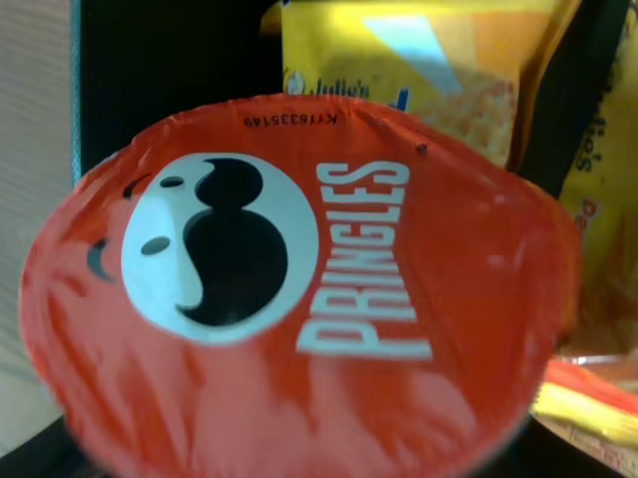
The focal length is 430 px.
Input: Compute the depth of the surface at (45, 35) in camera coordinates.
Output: roughly 15.7 centimetres
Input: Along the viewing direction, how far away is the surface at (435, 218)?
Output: roughly 7.1 centimetres
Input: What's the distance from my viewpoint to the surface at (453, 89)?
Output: roughly 9.6 centimetres
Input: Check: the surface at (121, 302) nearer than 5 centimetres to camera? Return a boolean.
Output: false
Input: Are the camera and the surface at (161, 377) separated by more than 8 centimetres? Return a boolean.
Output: false
